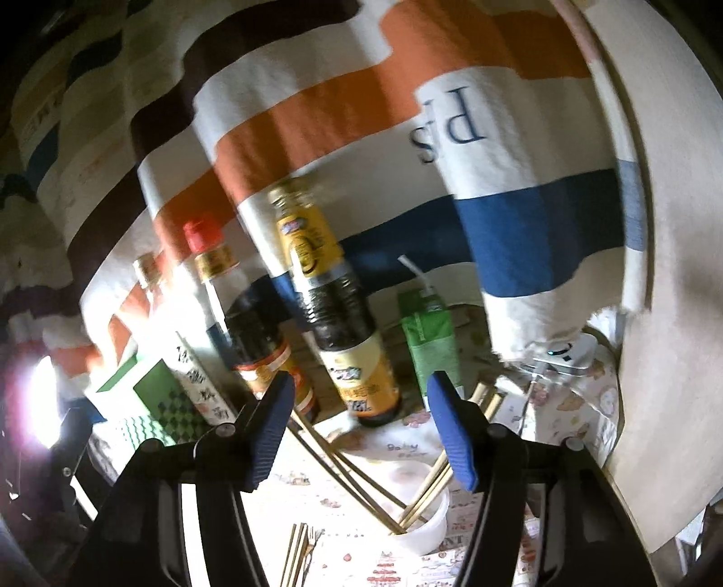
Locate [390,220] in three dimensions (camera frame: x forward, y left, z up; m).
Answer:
(0.238, -0.025, 0.074)

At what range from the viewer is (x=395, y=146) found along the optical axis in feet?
0.69

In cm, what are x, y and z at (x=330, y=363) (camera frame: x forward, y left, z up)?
(24.0, 2.8, -5.3)

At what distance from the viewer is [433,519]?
0.595 feet

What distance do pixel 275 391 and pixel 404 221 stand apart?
190 mm

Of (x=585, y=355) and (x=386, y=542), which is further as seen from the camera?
(x=585, y=355)

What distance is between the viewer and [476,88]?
106mm

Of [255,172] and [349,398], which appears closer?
[255,172]

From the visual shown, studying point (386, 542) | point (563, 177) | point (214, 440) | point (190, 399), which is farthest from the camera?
point (190, 399)

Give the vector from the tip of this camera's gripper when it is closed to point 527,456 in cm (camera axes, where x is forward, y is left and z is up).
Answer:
(-6.8, -4.7, -0.8)

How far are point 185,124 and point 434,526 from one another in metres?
0.47

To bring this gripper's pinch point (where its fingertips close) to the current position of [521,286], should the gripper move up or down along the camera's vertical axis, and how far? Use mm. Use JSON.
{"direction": "up", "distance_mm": 47}

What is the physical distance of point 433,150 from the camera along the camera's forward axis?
203 millimetres

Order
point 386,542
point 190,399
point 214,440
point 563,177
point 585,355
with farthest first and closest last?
point 190,399, point 585,355, point 386,542, point 563,177, point 214,440

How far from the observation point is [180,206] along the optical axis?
23.5 cm

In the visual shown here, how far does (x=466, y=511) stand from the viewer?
24.9cm

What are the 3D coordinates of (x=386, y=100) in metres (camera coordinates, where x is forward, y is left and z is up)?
(0.192, -0.021, 0.175)

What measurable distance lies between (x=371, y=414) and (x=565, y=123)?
0.30 m

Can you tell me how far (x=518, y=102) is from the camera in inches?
4.20

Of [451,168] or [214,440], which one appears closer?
[214,440]

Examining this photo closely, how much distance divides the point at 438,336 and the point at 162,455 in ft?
0.68

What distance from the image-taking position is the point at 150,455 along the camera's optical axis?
2.26 inches

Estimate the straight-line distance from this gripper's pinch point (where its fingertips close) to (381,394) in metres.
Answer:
0.13

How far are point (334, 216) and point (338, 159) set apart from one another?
0.05 metres

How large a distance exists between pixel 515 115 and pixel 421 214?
0.13 metres

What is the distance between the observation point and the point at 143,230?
0.28 metres

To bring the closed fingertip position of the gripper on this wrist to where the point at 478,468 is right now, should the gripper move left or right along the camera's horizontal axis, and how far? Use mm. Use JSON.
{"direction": "right", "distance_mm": 32}
